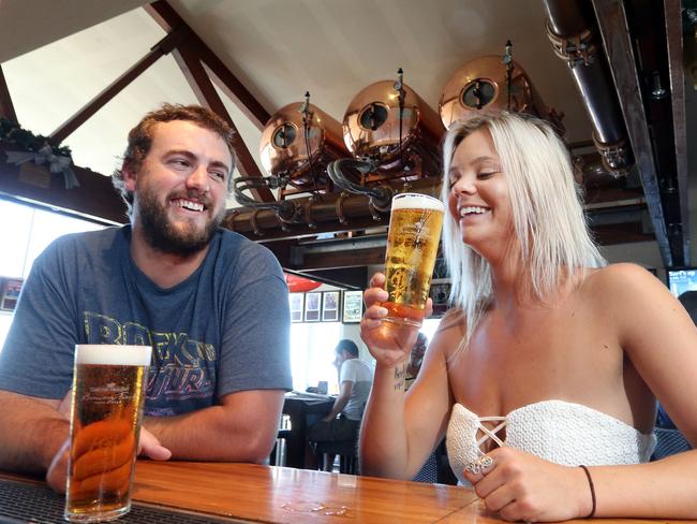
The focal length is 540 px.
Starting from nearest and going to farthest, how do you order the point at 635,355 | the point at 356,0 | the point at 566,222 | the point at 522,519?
the point at 522,519
the point at 635,355
the point at 566,222
the point at 356,0

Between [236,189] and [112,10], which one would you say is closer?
[112,10]

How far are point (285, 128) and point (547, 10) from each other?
7.47 ft

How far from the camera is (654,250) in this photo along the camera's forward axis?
595 centimetres

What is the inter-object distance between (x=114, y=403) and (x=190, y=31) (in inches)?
199

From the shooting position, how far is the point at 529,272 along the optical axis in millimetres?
1271

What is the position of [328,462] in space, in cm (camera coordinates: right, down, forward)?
(-19, 190, 512)

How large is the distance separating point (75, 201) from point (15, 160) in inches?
21.7

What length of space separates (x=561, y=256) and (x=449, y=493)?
0.64 metres

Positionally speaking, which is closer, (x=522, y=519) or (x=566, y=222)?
(x=522, y=519)

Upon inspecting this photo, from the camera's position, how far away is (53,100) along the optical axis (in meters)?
6.07

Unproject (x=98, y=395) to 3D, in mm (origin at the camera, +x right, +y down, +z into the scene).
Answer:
(-320, 171, 688)

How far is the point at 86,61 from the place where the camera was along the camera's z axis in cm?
551

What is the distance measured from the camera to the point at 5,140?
3762mm

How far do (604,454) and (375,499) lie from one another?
21.8 inches

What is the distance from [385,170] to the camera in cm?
354

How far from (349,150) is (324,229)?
65cm

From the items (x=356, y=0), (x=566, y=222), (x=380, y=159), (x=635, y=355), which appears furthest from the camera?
(x=356, y=0)

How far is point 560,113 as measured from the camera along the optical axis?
3.85 meters

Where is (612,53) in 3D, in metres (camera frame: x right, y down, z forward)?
(0.88, -0.69, 1.79)

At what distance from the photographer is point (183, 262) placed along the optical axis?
5.02ft

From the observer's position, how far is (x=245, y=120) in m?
5.80

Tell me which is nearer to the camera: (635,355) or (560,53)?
(635,355)
